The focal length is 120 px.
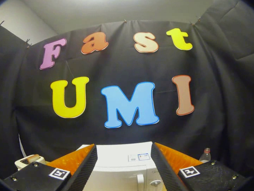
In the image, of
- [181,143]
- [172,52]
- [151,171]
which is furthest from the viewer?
[172,52]

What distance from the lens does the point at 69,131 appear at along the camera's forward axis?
2.241 feet

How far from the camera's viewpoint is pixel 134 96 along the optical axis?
0.705m

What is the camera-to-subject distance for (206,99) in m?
0.688

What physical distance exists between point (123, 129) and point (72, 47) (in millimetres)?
847

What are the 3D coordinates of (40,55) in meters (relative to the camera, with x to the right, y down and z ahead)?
(-0.802, -0.436, 0.798)

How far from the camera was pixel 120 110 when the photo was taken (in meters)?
0.695

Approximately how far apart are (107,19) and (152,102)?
7.003 ft

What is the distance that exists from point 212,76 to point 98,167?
0.972 m

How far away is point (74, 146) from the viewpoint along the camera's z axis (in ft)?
2.185

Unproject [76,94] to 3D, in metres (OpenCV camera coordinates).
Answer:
(-0.336, -0.010, 0.727)

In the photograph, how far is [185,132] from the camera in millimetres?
668

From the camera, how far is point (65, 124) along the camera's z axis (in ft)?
2.262

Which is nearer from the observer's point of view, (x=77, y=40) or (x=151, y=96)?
(x=151, y=96)

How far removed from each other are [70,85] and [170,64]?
72.0cm

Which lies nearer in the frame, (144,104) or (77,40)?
(144,104)

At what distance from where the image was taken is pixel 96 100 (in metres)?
0.718

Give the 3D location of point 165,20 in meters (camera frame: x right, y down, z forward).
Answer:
(0.396, -0.872, 0.885)

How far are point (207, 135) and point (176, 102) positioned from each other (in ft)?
1.307

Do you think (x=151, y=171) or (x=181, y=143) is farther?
(x=181, y=143)

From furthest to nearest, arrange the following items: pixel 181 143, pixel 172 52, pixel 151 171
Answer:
pixel 172 52, pixel 181 143, pixel 151 171

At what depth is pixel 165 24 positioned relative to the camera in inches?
33.18

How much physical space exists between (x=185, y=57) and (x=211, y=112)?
50.6 cm
